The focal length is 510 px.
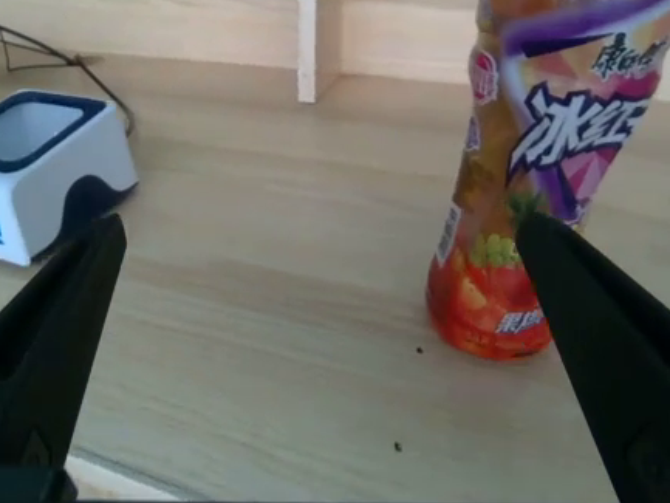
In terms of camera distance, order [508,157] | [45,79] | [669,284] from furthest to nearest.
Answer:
[45,79]
[669,284]
[508,157]

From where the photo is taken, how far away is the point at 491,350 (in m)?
0.236

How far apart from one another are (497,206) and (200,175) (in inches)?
10.02

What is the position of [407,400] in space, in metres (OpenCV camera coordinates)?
(0.031, 0.065, 0.224)

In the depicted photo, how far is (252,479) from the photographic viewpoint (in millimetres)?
191

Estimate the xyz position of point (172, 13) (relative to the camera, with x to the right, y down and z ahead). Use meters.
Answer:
(-0.200, -0.294, 0.605)

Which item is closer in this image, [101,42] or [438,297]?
[438,297]

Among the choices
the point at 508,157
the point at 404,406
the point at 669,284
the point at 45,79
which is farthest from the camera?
the point at 45,79

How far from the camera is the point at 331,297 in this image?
27.5 centimetres

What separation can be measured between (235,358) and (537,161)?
15.4 cm

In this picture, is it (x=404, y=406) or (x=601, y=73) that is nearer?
(x=601, y=73)

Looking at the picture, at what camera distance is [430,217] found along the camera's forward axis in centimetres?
34.1

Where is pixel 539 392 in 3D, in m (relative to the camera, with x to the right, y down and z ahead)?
(0.089, 0.062, 0.231)

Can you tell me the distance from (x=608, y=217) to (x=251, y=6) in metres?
0.440

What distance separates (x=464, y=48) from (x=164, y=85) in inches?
12.80

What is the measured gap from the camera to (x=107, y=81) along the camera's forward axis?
57.1cm

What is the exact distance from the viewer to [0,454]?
63 millimetres

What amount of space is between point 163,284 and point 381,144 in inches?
9.07

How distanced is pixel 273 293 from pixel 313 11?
1.033 ft

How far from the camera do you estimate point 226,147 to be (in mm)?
426

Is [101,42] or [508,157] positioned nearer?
[508,157]

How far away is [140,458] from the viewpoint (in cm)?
19.5

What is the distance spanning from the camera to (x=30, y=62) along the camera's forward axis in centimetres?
62.5
